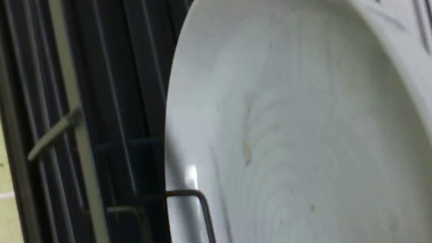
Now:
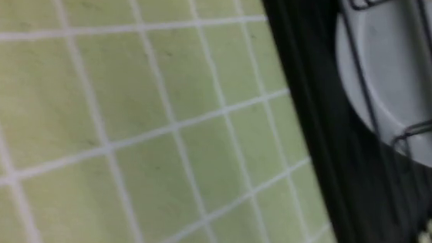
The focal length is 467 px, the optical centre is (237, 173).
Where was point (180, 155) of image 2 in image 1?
out of view
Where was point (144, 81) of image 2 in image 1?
out of view
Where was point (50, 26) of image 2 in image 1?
out of view
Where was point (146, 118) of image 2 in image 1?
out of view
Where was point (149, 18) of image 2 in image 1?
out of view
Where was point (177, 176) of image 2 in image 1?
out of view
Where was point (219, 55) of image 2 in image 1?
out of view
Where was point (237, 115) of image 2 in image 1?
out of view
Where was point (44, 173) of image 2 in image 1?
out of view
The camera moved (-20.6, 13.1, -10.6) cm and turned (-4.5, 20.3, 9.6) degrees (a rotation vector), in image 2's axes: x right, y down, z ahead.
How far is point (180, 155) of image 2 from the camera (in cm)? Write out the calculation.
Match in image 1: out of view, so can't triangulate
Depth by eye ~ 20.8 cm
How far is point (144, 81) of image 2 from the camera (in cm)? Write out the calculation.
Match in image 1: out of view, so can't triangulate
Depth by eye ~ 19.7 cm
